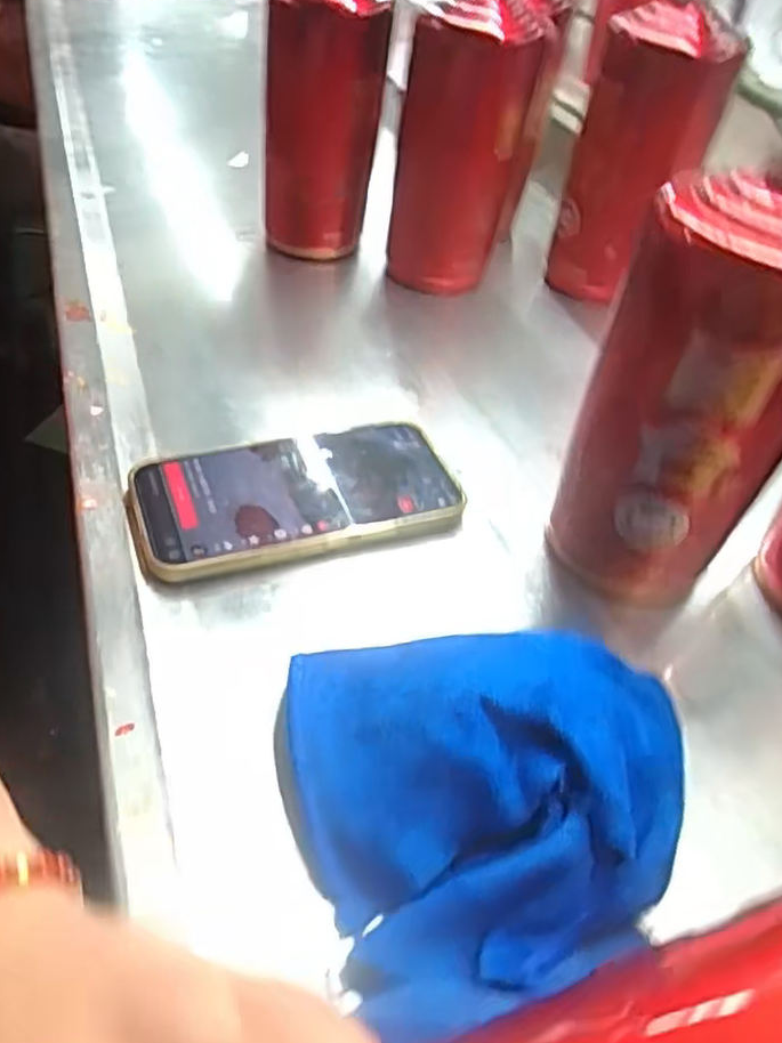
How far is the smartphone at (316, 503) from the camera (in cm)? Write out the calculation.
Edges: (129, 529), (449, 472)
True size across the line of sight ≈ 16.2 cm
Size in pixels = sqrt((449 - 129)^2 + (529 - 472)^2) = 325 px
Focal length ≈ 800 px
Depth = focal length * true size / size in pixels = 800 * 16.2 / 325 = 39.9 cm
